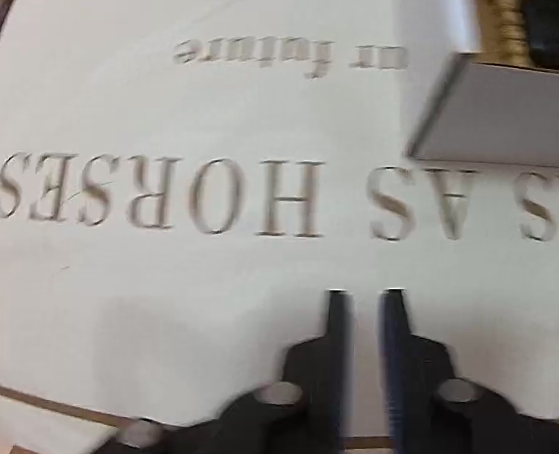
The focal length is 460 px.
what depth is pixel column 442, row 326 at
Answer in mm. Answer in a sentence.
The depth of pixel column 442, row 326 is 153mm.
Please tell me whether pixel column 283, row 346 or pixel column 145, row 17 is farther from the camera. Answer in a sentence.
Out of pixel column 283, row 346 and pixel column 145, row 17, the one further from the camera is pixel column 145, row 17.
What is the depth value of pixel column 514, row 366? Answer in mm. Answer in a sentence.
Along the camera's viewing axis, pixel column 514, row 366 is 148mm out.
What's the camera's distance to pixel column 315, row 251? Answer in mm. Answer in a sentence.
Measured from the camera, pixel column 315, row 251 is 163mm away.
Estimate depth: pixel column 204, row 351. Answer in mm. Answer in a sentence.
Measured from the camera, pixel column 204, row 351 is 157mm away.
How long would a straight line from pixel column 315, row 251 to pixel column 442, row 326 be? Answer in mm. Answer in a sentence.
The real-world distance between pixel column 315, row 251 and pixel column 442, row 326 is approximately 53mm.
